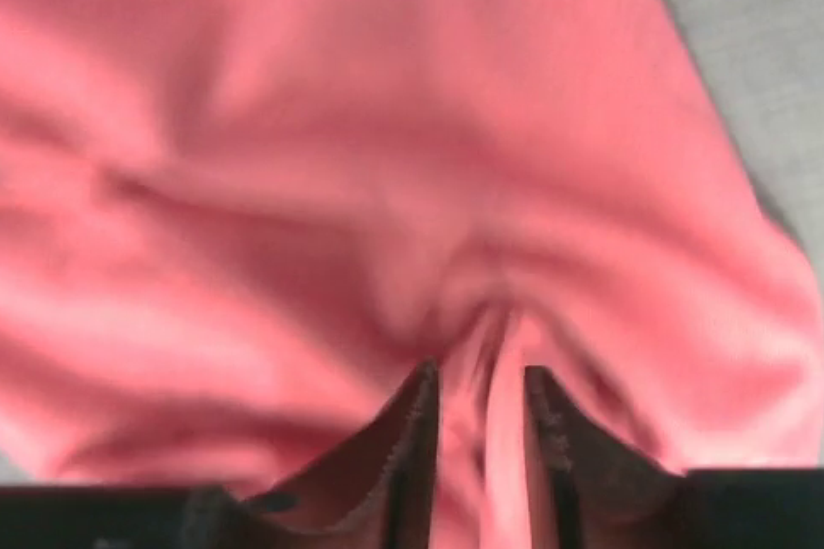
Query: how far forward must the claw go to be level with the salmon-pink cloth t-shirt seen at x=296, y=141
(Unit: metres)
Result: Roughly 0.028 m.
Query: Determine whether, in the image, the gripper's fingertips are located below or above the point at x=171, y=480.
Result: Above.
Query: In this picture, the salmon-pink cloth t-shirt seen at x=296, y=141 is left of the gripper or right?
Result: Left.
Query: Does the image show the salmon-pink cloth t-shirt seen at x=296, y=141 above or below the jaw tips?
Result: Above.
